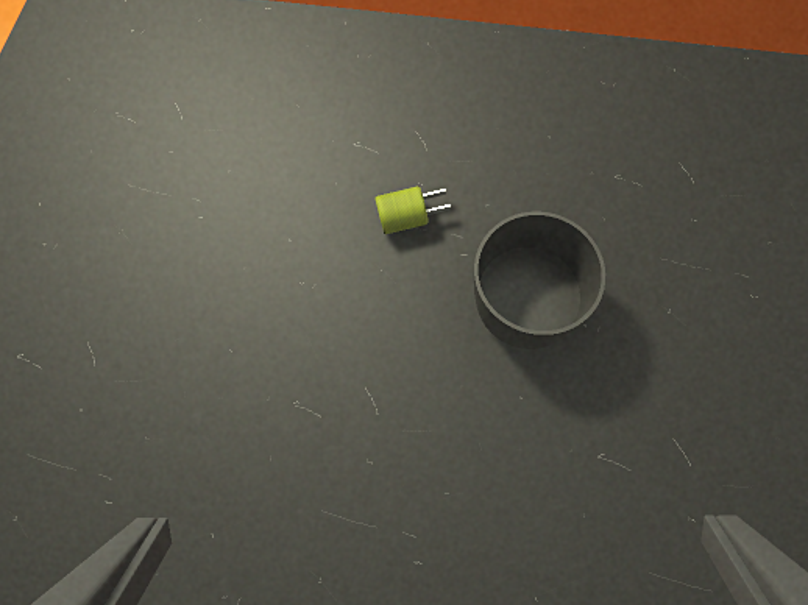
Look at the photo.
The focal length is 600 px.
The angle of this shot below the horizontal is 74 degrees.
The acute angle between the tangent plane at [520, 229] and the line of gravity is 2 degrees.
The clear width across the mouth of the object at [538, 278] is 2.9 in.
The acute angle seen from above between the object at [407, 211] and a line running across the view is 13 degrees.
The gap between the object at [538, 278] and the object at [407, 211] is 1.8 in.
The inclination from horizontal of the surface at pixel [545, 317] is 0 degrees.
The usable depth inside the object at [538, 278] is 2.0 in.
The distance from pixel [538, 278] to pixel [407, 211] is 4.0 in.
